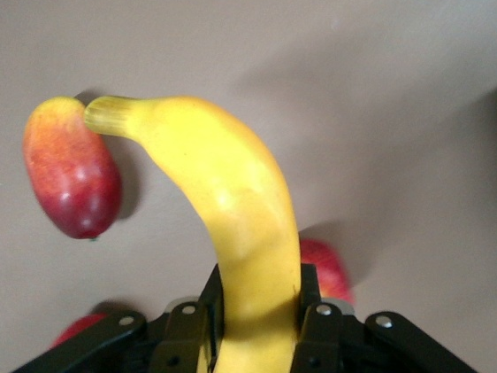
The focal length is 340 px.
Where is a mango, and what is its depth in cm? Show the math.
Location: (72, 168)
Edges: (37, 107), (103, 231)
Apparent span = sqrt((103 - 37)^2 + (231 - 107)^2) = 140 px
Actual span ≈ 11.4 cm
Depth = focal length * actual span / apparent span = 340 * 11.4 / 140 = 27.7 cm
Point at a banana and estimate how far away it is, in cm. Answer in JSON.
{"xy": [225, 213], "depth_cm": 12.8}
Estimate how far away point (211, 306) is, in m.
0.12
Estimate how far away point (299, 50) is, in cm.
28.7
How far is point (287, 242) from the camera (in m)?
0.13
